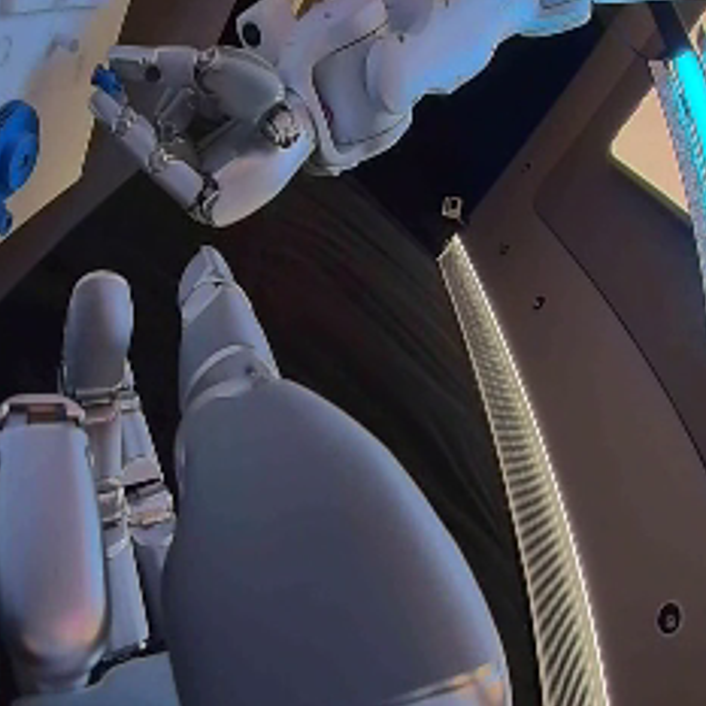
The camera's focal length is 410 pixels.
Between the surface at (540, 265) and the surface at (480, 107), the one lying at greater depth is the surface at (480, 107).
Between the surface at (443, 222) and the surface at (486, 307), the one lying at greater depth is the surface at (443, 222).
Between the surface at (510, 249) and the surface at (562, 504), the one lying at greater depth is the surface at (510, 249).
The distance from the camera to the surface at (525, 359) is 2.31 m.
